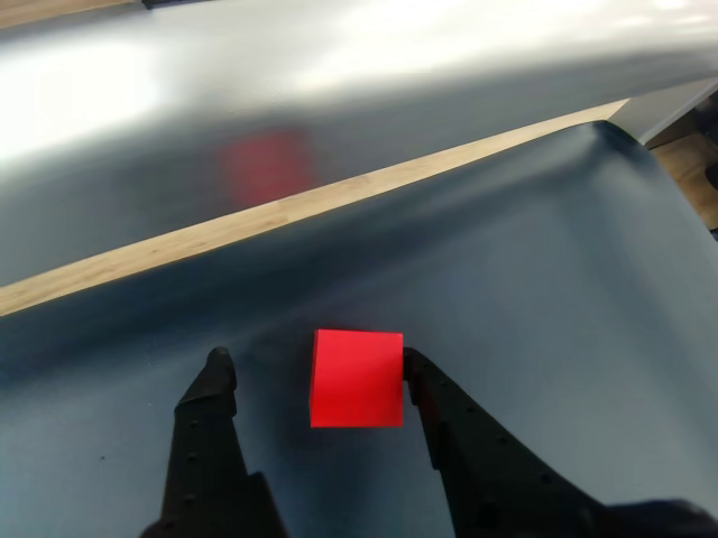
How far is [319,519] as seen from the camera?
11.8cm

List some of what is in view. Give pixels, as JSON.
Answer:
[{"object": "wooden strip", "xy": [282, 214]}, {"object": "red cube", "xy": [357, 378]}]
